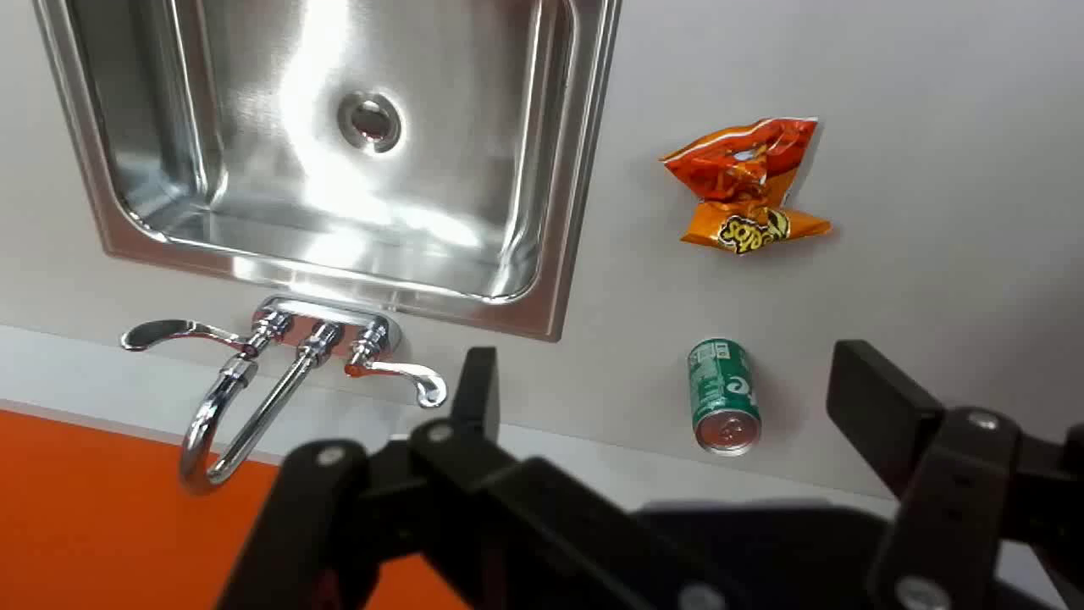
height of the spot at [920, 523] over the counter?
44.4cm.
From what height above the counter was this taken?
50.4cm.
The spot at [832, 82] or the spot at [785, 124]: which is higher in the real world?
The spot at [785, 124].
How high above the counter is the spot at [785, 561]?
44.8cm.
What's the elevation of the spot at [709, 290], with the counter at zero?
0.0cm.
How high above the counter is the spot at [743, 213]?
4.7cm.
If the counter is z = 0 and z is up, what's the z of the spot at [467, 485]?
44.0cm.
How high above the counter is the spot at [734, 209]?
4.6cm.
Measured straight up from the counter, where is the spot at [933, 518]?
44.3cm.
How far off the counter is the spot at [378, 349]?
2.7cm.
